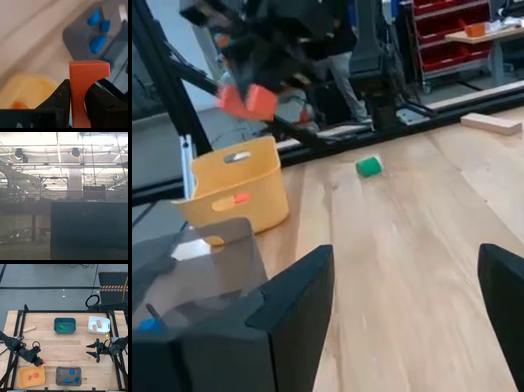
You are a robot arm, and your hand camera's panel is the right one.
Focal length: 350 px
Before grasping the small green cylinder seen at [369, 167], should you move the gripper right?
no

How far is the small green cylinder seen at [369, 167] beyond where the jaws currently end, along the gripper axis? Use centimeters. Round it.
44 centimeters

